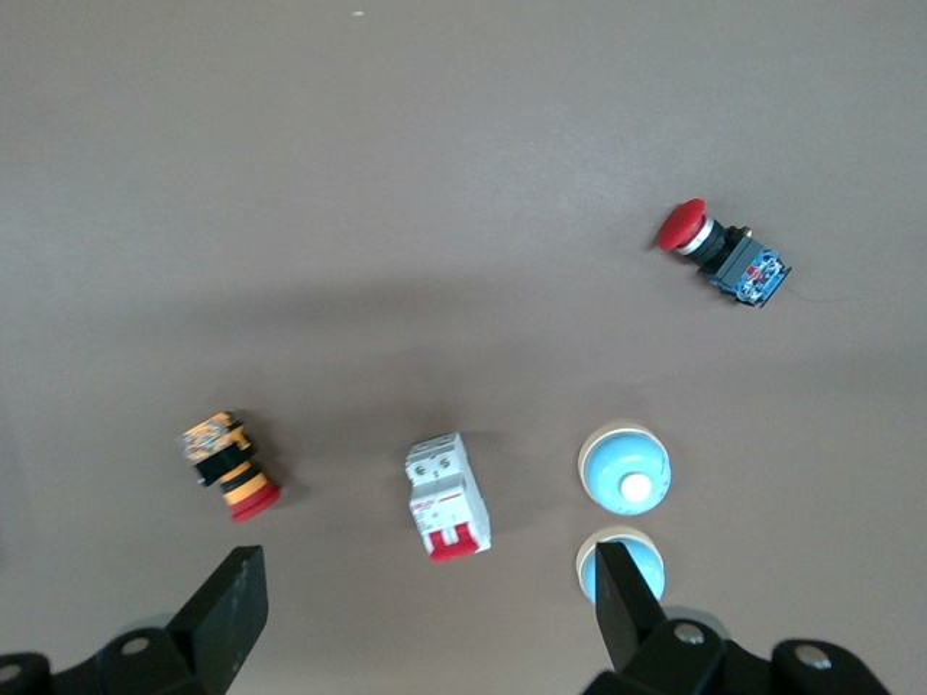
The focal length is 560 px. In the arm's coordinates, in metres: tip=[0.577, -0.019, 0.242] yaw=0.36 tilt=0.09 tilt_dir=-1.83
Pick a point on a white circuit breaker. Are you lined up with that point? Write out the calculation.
White circuit breaker: pixel (449, 507)
Spot straight below the gripper: (465, 369)
Error right in the picture ≈ -0.008 m
Error up in the picture ≈ -0.075 m
Picture right, in the arm's axes = (cos(yaw), sin(yaw)) = (cos(0.36), sin(0.36)) = (0.936, 0.352)
Picture up, in the arm's axes = (-sin(yaw), cos(yaw)) = (-0.352, 0.936)
Move = error right * picture right + error up * picture up = -0.008 * (0.936, 0.352) + (-0.075) * (-0.352, 0.936) = (0.019, -0.073) m
Goal = tip + move = (0.577, -0.019) + (0.019, -0.073) = (0.596, -0.092) m
Length of the move = sqrt(0.019^2 + (-0.073)^2) = 0.075 m
Lined up (within 0.02 m)? 0.075 >= 0.02, so no
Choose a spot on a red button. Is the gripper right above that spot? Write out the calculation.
Red button: pixel (681, 228)
Spot straight below the gripper: (465, 369)
Error right in the picture ≈ 0.138 m
Error up in the picture ≈ 0.099 m
Picture right, in the arm's axes = (cos(yaw), sin(yaw)) = (cos(0.36), sin(0.36)) = (0.936, 0.352)
Picture up, in the arm's axes = (-sin(yaw), cos(yaw)) = (-0.352, 0.936)
Move = error right * picture right + error up * picture up = 0.138 * (0.936, 0.352) + 0.099 * (-0.352, 0.936) = (0.094, 0.141) m
Goal = tip + move = (0.577, -0.019) + (0.094, 0.141) = (0.671, 0.122) m
Length of the move = sqrt(0.094^2 + 0.141^2) = 0.169 m
Lined up (within 0.02 m)? 0.169 >= 0.02, so no
